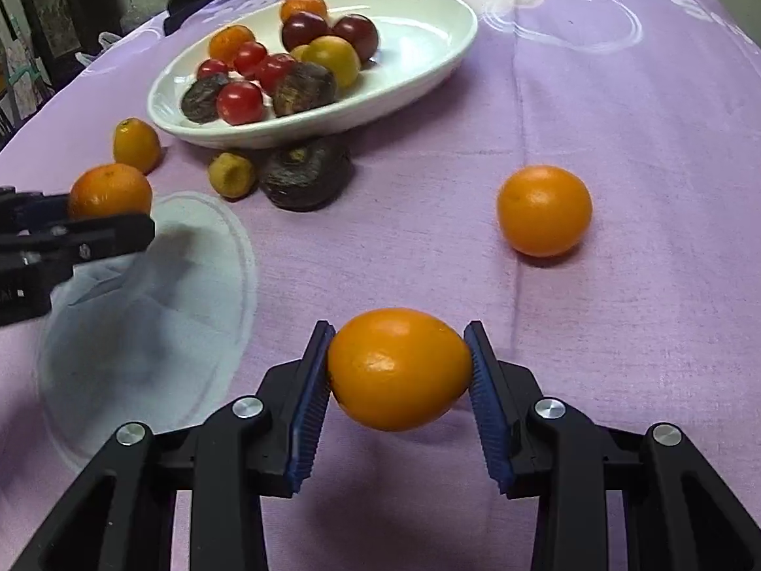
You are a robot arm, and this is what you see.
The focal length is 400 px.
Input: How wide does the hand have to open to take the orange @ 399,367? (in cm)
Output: 3.7 cm
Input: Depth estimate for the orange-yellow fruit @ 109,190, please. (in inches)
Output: 5.6 in
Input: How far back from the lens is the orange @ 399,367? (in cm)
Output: 9.3 cm
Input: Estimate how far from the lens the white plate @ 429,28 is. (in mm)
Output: 304 mm
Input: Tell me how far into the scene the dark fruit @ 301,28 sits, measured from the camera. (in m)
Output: 0.276 m
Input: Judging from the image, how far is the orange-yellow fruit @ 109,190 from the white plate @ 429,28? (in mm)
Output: 268 mm
